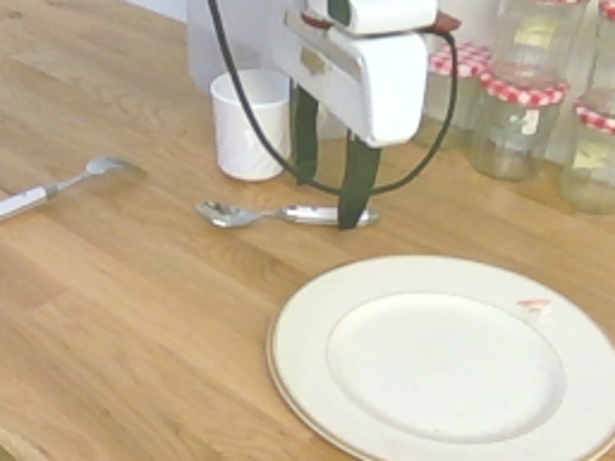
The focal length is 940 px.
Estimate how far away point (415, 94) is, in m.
0.664
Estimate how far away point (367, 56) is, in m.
0.645
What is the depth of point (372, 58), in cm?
64.4
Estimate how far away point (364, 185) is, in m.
0.749
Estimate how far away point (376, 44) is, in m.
0.646
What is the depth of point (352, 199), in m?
0.756
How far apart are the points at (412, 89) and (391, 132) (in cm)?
3.3
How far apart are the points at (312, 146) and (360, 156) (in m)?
0.106
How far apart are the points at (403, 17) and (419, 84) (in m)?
0.048
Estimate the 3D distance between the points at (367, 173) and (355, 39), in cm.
12.0
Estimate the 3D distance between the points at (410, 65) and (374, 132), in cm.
5.1
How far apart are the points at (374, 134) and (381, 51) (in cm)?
5.8
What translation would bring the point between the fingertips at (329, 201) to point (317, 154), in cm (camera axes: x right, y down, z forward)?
-0.8, -4.4, 1.6
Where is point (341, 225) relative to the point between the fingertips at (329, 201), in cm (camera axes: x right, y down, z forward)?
0.4, 2.6, -4.2
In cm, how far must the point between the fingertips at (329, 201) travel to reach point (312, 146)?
5.2
